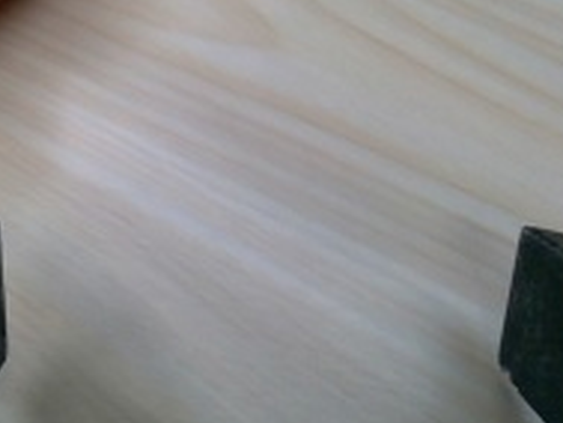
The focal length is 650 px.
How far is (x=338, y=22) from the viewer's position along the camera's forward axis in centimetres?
14.8

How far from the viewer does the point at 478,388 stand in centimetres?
11.2

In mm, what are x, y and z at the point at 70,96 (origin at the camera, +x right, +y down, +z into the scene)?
(-45, -24, 133)

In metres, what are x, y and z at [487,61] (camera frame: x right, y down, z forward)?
(0.043, -0.032, 0.145)

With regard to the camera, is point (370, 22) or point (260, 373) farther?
point (370, 22)

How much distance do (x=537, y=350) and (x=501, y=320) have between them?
0.100ft

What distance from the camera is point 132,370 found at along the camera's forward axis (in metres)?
0.108

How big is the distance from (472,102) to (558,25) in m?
0.031

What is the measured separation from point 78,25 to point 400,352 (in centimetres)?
9.8

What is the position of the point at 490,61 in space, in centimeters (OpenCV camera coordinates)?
(4.4, -3.2, 14.5)

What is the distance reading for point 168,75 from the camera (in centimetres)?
13.8

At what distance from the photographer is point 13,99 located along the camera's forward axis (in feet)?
0.432

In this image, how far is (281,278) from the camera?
0.118 metres

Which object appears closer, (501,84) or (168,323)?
(168,323)

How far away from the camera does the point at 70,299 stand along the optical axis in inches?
4.43

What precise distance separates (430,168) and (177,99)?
0.053 meters

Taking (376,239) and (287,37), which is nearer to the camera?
(376,239)

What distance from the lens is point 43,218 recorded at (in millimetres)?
119

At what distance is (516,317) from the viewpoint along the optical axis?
3.62 inches

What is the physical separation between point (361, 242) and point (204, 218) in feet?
0.097
